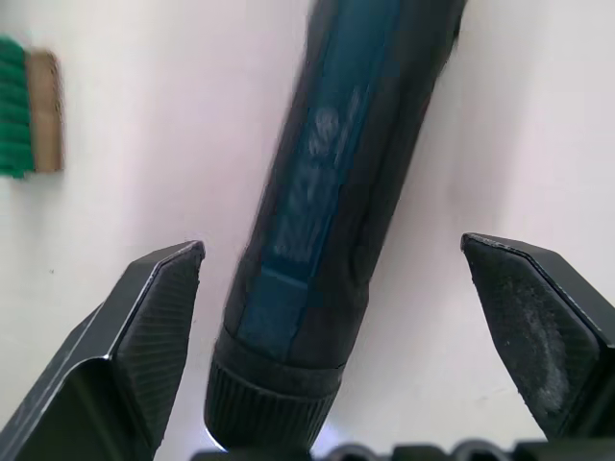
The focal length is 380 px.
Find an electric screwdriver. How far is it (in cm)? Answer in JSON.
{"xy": [377, 53], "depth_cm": 8.5}
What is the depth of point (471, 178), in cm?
10.8
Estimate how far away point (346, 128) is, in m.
0.087
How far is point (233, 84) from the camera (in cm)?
12.0
